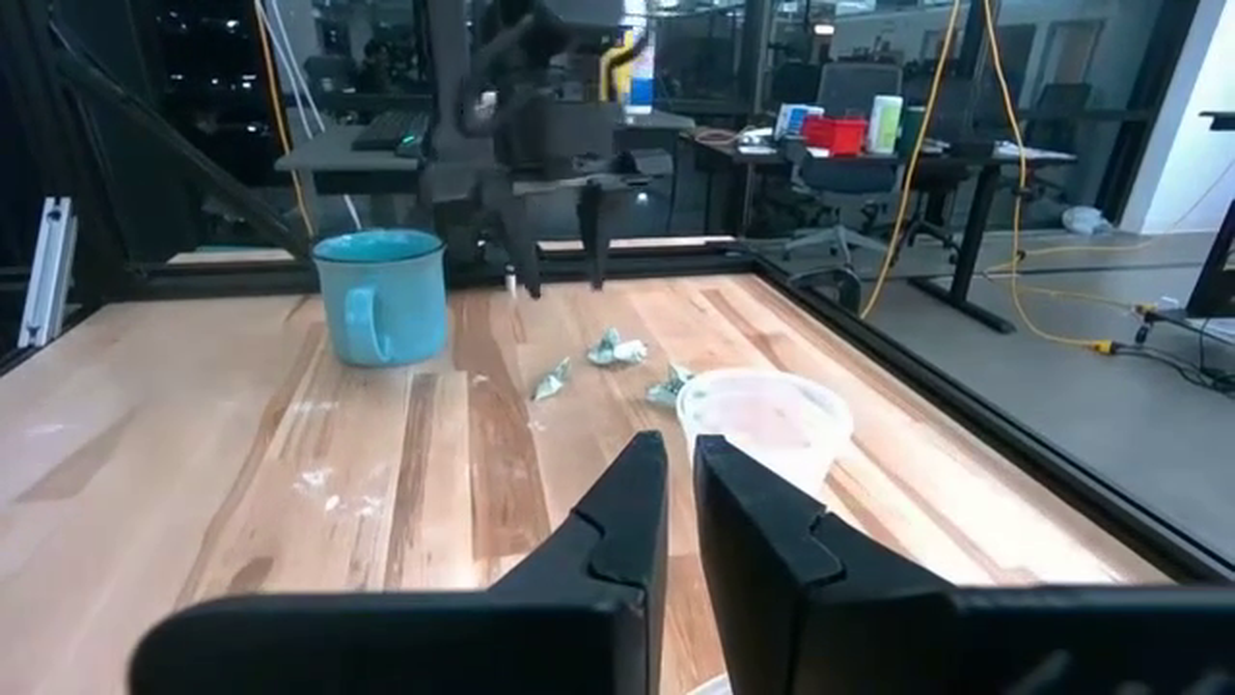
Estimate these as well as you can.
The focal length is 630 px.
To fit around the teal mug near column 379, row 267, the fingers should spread 0.09 meters.
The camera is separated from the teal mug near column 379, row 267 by 0.48 meters.
